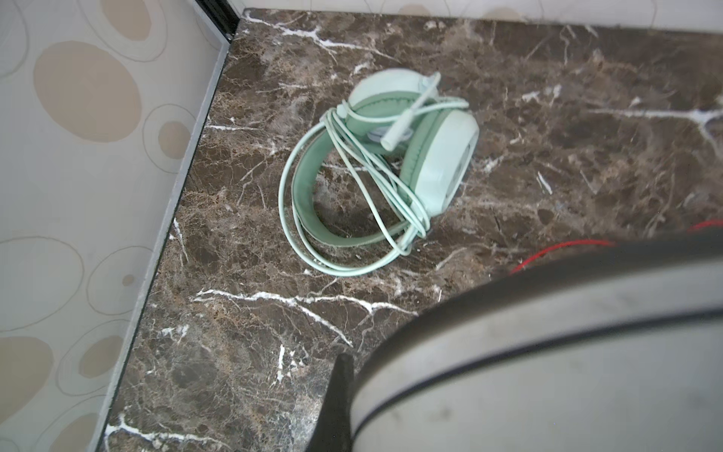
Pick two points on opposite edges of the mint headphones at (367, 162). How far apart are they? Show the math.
Actual size ≈ 15.1 cm
Endpoints: (321, 119), (429, 221)
Size in pixels = √((429 − 321)² + (221 − 119)²) = 149 px
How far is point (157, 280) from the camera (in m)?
0.368
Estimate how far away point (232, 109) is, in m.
0.388
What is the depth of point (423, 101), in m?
0.227
